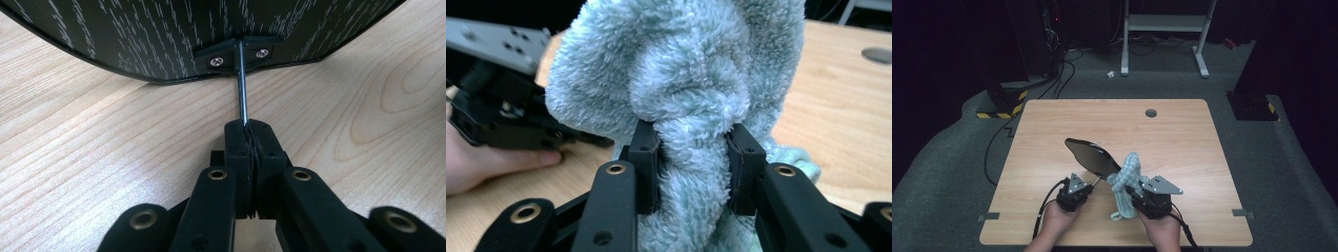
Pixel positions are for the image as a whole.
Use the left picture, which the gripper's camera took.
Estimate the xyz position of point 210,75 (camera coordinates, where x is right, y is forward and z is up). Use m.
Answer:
(-0.008, 0.136, 0.030)

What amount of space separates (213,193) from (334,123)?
0.09m

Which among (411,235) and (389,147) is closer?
(411,235)

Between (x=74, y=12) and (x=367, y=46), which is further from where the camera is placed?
(x=367, y=46)

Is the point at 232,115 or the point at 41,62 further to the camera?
the point at 41,62

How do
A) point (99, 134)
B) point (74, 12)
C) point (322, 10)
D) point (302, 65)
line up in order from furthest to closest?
point (302, 65)
point (99, 134)
point (322, 10)
point (74, 12)

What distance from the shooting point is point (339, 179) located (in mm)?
105

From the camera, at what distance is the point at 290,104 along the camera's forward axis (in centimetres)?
12.8

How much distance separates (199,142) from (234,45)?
51mm

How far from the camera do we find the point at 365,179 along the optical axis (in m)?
0.10

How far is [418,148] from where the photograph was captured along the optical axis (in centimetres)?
11.2

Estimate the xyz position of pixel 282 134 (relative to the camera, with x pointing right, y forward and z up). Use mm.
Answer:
(30, 118, -4)

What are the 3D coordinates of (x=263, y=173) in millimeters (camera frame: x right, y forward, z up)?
(13, 74, -15)

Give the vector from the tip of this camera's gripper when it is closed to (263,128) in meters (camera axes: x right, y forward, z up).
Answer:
(0.006, -0.022, 0.007)

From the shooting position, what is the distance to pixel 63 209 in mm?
101

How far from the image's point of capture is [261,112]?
0.12 meters

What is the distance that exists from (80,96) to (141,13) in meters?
0.08

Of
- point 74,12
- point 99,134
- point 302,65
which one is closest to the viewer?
point 74,12

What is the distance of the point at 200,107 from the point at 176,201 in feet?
0.17

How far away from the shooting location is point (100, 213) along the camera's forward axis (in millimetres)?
100

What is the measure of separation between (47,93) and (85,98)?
25 mm

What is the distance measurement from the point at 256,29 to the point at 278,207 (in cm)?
6.9

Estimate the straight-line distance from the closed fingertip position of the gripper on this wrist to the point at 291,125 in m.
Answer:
0.03

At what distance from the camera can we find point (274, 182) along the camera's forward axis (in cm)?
7.5

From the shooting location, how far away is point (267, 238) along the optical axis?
90mm

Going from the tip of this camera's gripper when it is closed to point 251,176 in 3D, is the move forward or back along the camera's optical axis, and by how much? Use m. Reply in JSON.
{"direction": "back", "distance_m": 0.036}

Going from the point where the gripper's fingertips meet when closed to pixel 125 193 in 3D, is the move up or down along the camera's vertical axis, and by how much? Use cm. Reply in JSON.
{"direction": "down", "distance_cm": 2.3}
